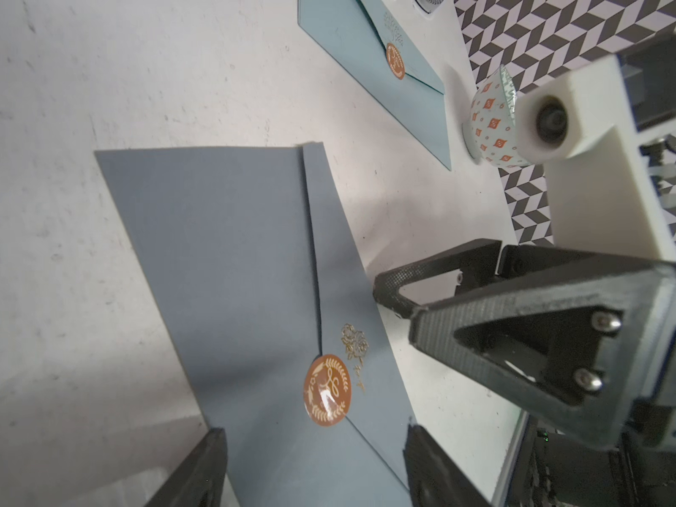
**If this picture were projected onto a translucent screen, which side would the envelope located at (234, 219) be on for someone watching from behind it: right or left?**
right

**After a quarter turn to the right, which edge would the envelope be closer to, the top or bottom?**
top

